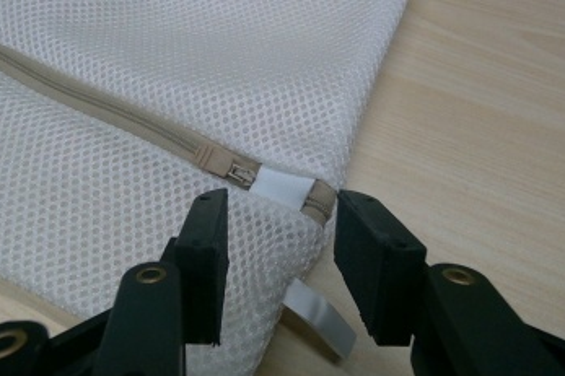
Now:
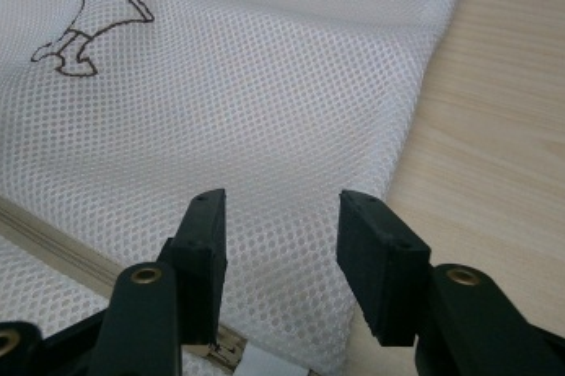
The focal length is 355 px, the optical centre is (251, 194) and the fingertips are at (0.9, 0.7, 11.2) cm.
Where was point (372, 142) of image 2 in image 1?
[365, 32]
